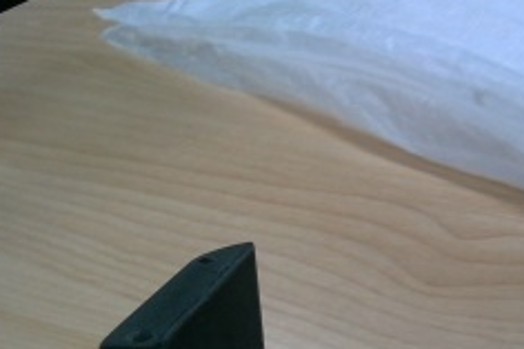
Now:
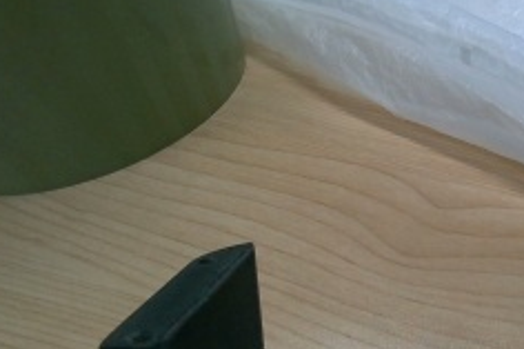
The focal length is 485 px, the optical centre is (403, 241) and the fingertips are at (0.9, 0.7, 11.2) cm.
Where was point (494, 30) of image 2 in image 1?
[504, 72]
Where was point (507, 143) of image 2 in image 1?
[523, 177]
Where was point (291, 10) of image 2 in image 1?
[314, 64]
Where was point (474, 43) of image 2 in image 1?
[486, 86]
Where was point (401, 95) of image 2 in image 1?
[421, 138]
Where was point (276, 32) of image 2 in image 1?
[298, 84]
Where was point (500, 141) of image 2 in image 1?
[517, 176]
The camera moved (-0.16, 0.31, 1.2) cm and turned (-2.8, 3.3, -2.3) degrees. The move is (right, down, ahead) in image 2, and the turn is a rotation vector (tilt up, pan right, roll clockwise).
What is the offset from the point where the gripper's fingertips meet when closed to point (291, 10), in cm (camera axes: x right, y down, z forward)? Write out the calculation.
Same point in image 1: (314, 64)
Lens distortion: small, but the point shifts too little to triangulate reliably
Depth: about 24.8 cm
Right of the camera = (x - centre x) * depth / focal length = (291 - 403) * 24.8 / 485 = -5.7 cm
Down from the camera = (y - centre y) * depth / focal length = (10 - 241) * 24.8 / 485 = -11.8 cm
Offset = (right, down, depth) - fingertips = (-5.7, -11.8, 24.8) - (0.9, 0.7, 11.2) = (-6.6, -12.5, 13.6) cm
Between the fingers? no
